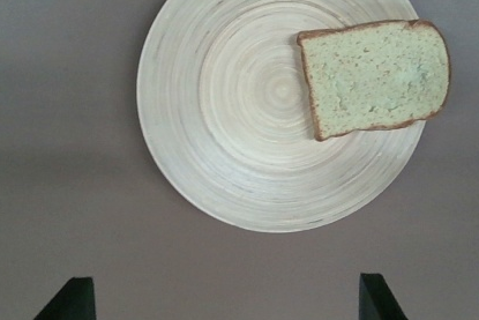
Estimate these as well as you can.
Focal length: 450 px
to reach the plate seen at 224,114 the gripper should move how much each direction in its frame
left: 2.5 cm / up: 3.5 cm / forward: 31.5 cm
What's the camera's distance to the bread seen at 375,75?
45.2 cm
L/R offset to the bread seen at 375,75 from the tips?
right: 12.9 cm
To line the tool tip up with the bread seen at 375,75, do you move up or down in the image?
up
